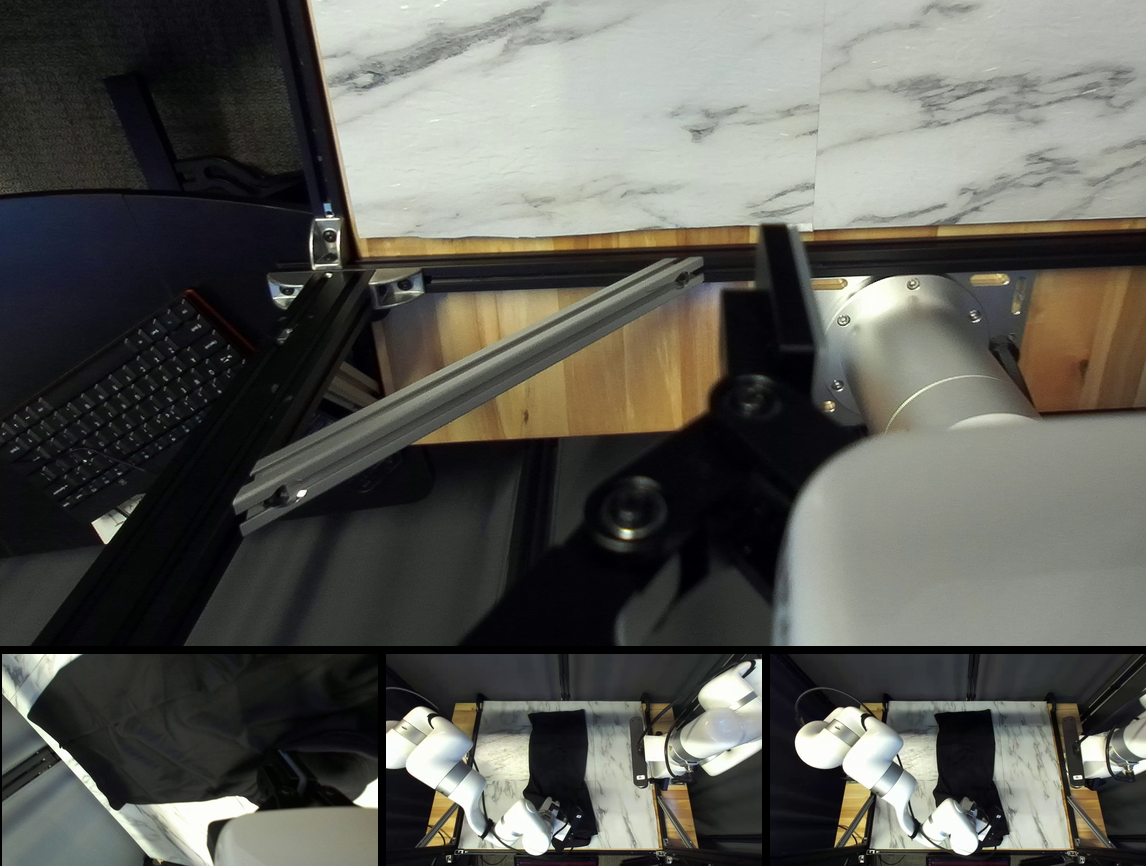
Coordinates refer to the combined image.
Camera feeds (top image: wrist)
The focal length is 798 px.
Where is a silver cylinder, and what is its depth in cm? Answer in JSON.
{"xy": [924, 352], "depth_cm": 48.5}
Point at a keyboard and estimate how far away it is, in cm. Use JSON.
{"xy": [126, 382], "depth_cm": 76.0}
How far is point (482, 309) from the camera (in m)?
0.563
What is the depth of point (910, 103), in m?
0.520
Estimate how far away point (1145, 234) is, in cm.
57.0
